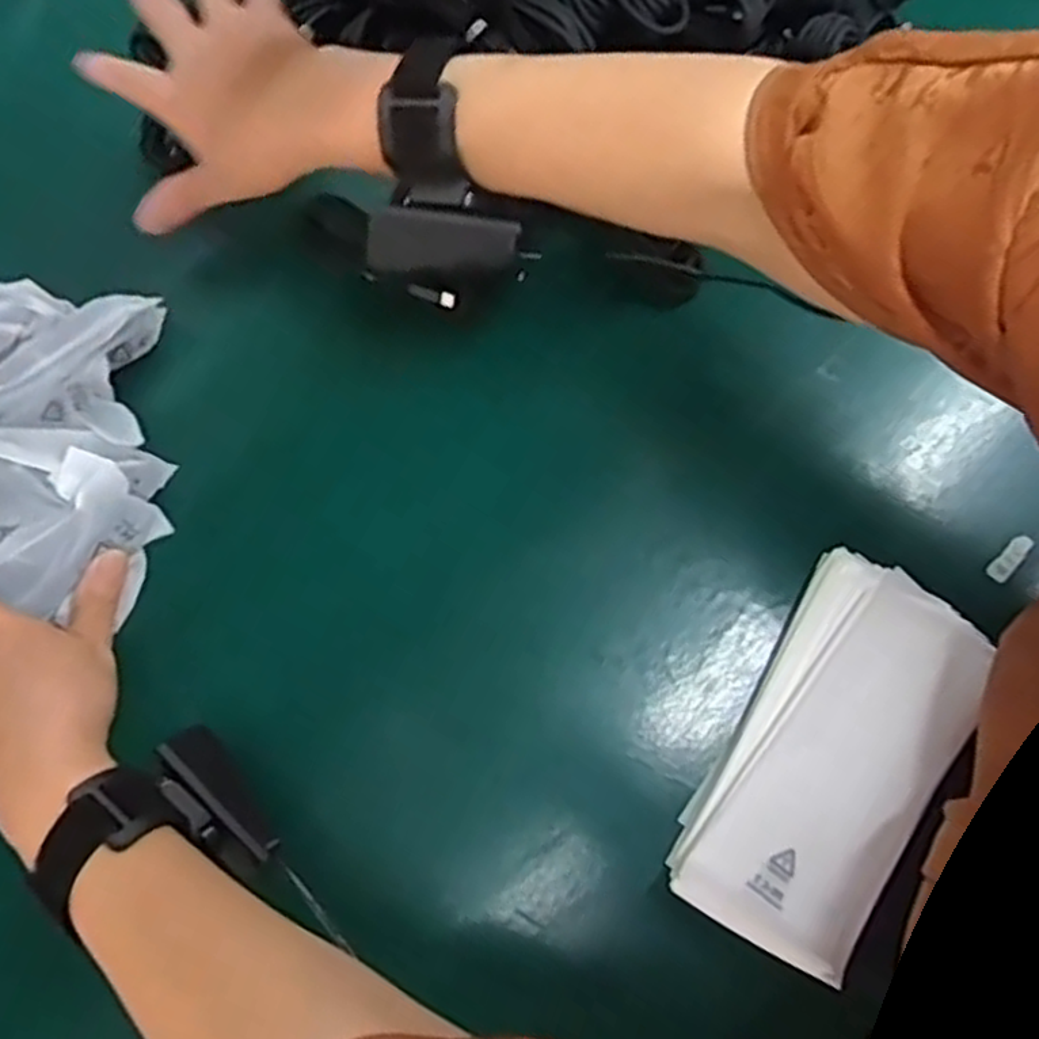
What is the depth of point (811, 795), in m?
0.41
